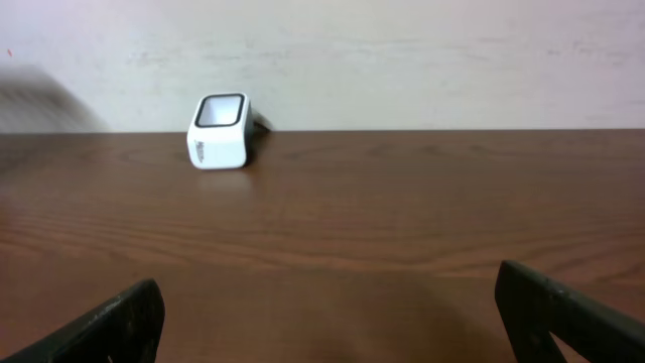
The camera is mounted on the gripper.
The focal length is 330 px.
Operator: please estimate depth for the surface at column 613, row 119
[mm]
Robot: 526
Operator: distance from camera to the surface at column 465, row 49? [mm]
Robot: 497
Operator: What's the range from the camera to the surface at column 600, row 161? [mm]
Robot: 456
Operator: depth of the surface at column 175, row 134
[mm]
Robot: 648
